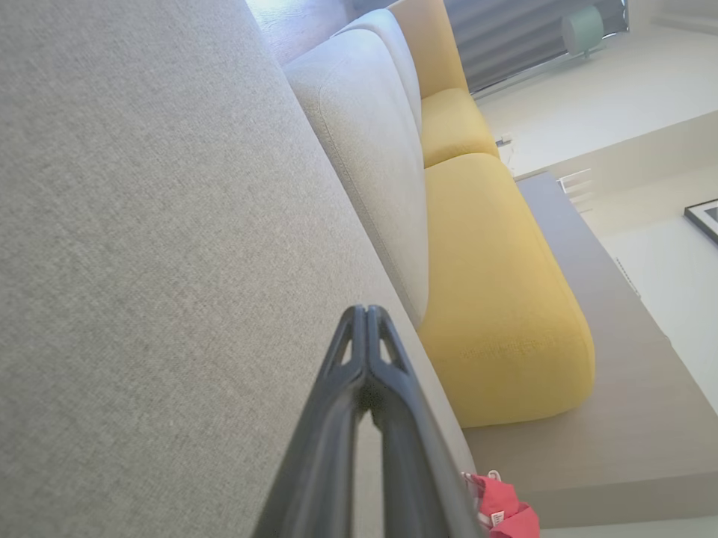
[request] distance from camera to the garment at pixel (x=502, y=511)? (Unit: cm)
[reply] 47.9 centimetres.
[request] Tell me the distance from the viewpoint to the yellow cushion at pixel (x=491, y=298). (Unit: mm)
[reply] 881 millimetres.
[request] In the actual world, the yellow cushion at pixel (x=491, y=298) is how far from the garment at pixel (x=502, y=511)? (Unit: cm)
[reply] 49.6 centimetres.
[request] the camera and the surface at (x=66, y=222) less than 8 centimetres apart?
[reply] Nope.
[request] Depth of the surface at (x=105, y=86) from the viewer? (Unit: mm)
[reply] 168 millimetres.
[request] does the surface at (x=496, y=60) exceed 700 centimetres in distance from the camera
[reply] Nope.
